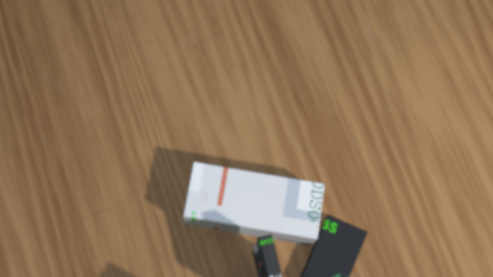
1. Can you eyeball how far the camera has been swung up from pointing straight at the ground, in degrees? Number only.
19
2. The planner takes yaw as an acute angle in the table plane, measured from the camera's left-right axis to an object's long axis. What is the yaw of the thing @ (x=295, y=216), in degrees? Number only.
9
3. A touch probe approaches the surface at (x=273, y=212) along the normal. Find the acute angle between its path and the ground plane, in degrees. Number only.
90
